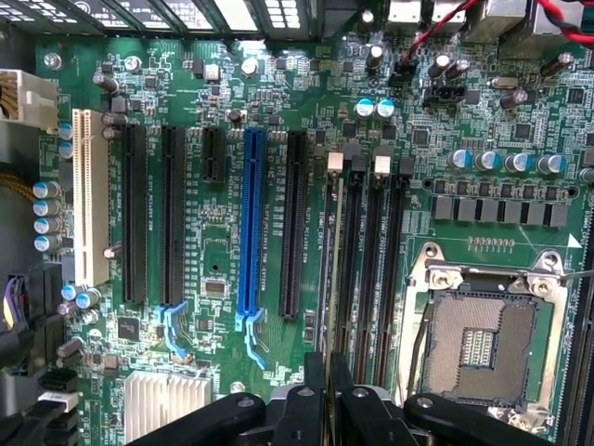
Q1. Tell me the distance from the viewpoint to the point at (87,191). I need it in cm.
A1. 17.5 centimetres.

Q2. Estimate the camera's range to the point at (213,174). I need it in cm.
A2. 17.5 centimetres.

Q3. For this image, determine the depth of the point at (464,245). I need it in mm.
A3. 177 millimetres.

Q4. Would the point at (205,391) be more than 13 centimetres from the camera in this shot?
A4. Yes.

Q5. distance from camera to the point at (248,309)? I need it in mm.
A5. 183 millimetres.

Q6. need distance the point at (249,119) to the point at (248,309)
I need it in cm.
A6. 9.4 centimetres.

